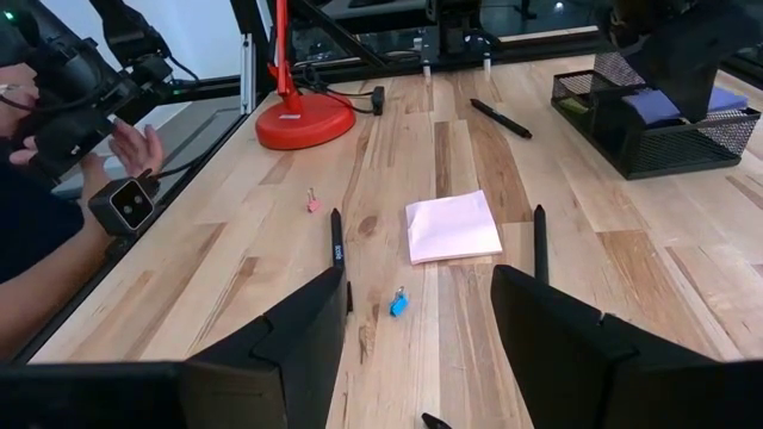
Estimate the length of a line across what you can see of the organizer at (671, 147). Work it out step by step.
True size ≈ 22.3 cm
Opposite edges: (554, 88), (737, 163)
Size in the image = √((737 − 554)² + (163 − 88)²) = 198 px
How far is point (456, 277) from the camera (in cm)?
31.0
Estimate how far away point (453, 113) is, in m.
0.555
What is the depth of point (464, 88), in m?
0.628
